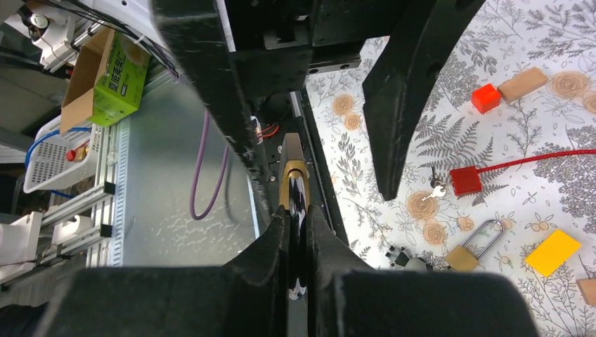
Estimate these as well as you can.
What does the yellow block at 559,246 measure lengthwise, in mm? -> 50
how far between the small brass padlock at 460,259 and the wooden block at 530,80
Report lengths in mm. -> 252
How far is the yellow block at 559,246 from where the picture was taken, in mm? -> 328
How far back from the lens is the wooden block at 530,80, in mm? -> 394
